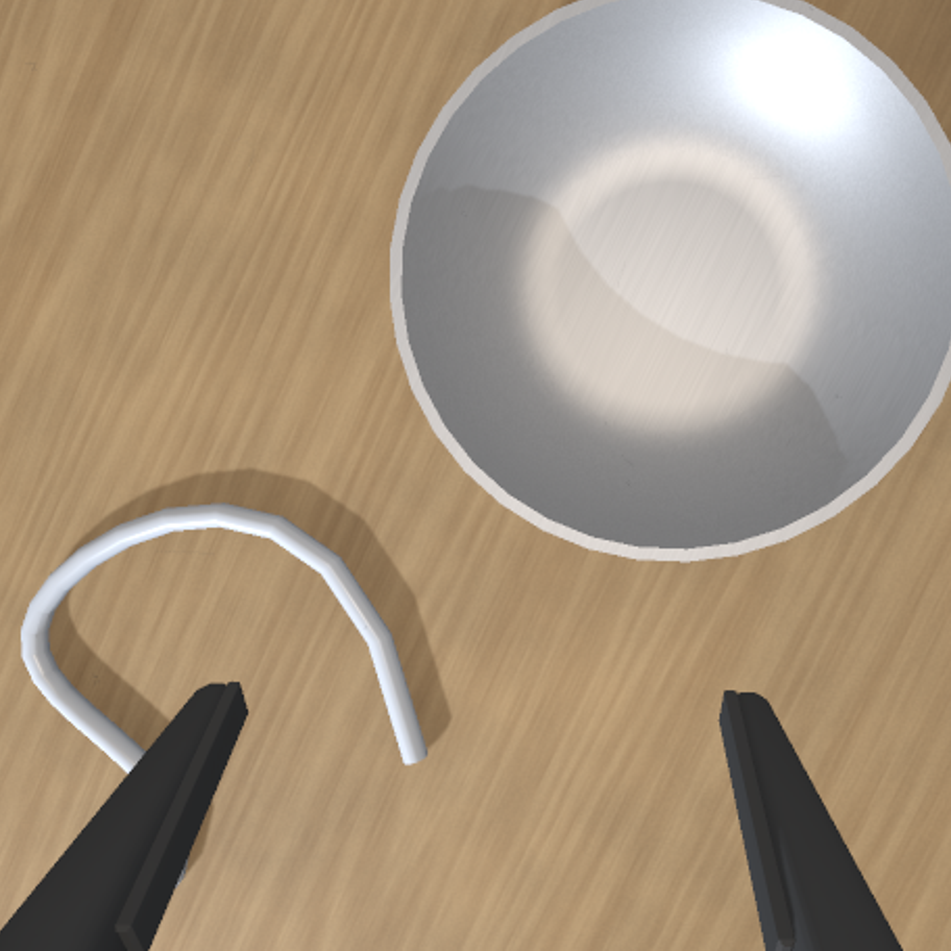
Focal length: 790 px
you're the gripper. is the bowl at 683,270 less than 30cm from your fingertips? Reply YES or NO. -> YES
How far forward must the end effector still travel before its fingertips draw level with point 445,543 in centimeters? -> 9.9cm
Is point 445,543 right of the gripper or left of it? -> left
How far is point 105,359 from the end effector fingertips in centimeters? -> 18.1cm
